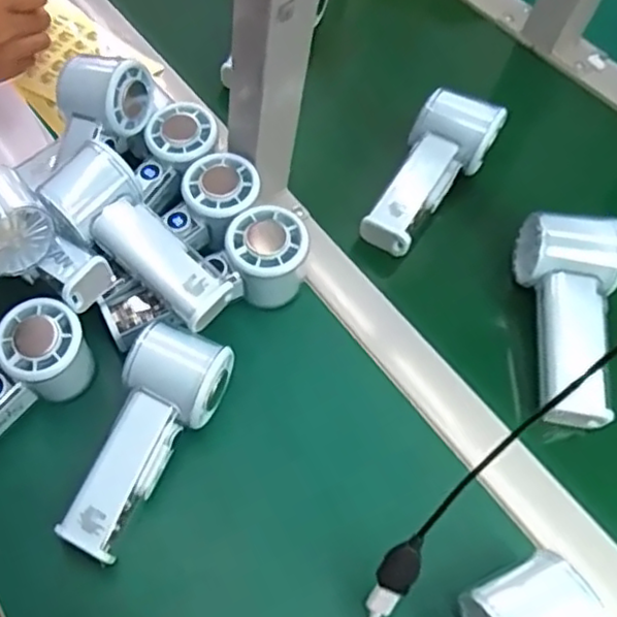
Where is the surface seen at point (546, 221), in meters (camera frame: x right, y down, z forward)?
(0.165, -0.064, 0.530)

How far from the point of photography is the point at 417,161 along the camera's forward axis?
1.910 ft

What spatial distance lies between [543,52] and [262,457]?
49.9 cm

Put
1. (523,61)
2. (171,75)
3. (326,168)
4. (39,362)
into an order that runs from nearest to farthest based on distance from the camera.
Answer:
1. (39,362)
2. (171,75)
3. (523,61)
4. (326,168)

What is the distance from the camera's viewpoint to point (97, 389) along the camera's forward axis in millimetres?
457

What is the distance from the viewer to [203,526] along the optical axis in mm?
435

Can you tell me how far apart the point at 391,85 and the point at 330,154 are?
11.5 centimetres

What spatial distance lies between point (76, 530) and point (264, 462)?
0.440 ft

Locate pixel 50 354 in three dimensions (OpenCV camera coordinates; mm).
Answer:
(-165, 30, 407)

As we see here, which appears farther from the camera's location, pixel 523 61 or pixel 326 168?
pixel 326 168

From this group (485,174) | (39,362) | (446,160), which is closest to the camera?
(39,362)

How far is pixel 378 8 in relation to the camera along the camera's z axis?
0.85 metres

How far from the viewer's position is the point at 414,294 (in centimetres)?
89.6

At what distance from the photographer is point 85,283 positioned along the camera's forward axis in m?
0.43

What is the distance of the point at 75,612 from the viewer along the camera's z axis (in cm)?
39.8

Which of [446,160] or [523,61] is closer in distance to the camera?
[446,160]

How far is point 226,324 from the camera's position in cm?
47.8

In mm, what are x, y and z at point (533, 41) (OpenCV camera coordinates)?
(212, -262, 708)

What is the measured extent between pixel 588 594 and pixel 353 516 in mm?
132

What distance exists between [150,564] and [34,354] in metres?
0.15

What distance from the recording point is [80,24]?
25.04 inches

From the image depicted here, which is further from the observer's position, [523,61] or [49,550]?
[523,61]

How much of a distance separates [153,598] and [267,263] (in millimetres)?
228
